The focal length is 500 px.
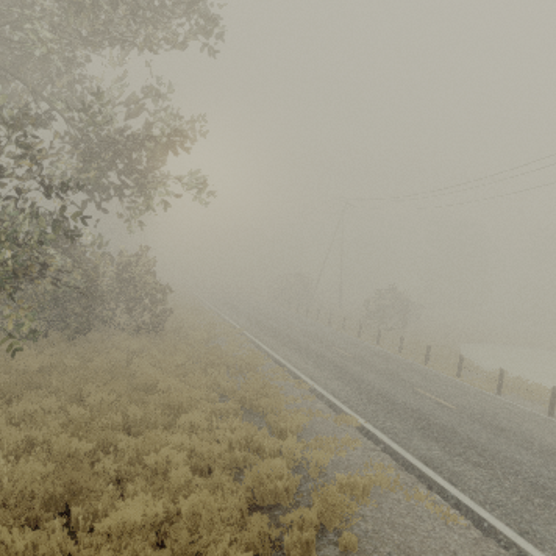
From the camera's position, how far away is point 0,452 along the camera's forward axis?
7.35m

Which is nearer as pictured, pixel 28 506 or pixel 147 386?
pixel 28 506

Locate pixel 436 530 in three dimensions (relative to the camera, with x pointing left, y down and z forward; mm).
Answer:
(-2428, 3863, 7348)

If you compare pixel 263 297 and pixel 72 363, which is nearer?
pixel 72 363

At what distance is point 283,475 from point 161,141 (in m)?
7.95

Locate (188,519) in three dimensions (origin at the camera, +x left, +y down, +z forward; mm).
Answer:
(1198, 3272, 6679)

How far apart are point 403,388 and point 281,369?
4.24 m

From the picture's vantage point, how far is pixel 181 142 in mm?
12141

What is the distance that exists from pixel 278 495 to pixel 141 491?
2053 millimetres

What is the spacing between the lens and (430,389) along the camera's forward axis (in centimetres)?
1662

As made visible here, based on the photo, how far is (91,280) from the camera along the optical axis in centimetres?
1597

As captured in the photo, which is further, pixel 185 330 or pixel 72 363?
pixel 185 330

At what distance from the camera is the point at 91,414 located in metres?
9.65

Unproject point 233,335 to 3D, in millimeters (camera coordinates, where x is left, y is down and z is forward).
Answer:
(2090, 2811, 24121)

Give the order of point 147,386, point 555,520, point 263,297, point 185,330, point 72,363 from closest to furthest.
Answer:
point 555,520 → point 147,386 → point 72,363 → point 185,330 → point 263,297

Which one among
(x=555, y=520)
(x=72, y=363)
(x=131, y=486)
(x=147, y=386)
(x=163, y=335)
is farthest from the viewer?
(x=163, y=335)

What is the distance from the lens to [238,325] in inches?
1096

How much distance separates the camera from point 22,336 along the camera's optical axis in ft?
51.8
